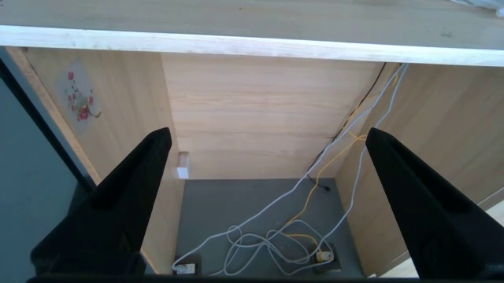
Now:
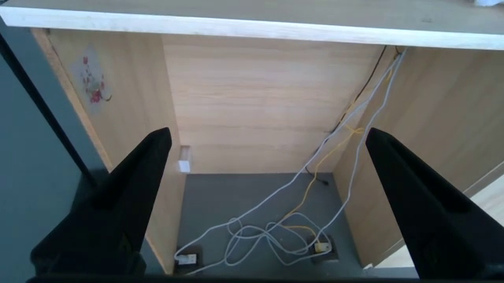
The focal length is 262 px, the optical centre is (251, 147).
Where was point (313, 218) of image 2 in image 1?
[315, 226]
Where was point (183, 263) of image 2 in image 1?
[182, 273]
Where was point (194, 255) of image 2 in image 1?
[192, 265]
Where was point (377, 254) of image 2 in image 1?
[381, 264]
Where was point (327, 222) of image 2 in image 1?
[329, 230]
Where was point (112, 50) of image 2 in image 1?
[102, 61]
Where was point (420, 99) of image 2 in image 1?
[427, 107]
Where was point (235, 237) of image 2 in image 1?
[235, 245]
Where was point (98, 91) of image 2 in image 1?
[85, 107]
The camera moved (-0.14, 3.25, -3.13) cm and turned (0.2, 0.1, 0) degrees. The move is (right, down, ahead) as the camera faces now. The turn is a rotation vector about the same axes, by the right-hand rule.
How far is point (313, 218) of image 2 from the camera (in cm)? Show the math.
Match in image 1: (315, 226)
Lens distortion: small
Corrected for the turn = (315, 226) rotated by (-0.2, -0.1, 0) degrees = (315, 227)
Shift in y = 227 - 218 = 9 px, too small to triangulate
Depth by eye ≈ 128.3 cm
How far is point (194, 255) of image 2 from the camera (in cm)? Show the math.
Match in image 1: (192, 265)
Lens distortion: small
Corrected for the turn = (192, 265) rotated by (-0.2, -0.1, 0) degrees = (191, 266)
Shift in y = 266 - 255 = 11 px
Pixels from centre = 266 - 147 = 119 px
Depth = (focal length · move down - pixels from centre · move ahead) / shift = (262 · 3.25 - 119 · (-3.13)) / 11 = (851.5 - (-372.47)) / 11 = 1223.97 / 11 = 111.3 cm
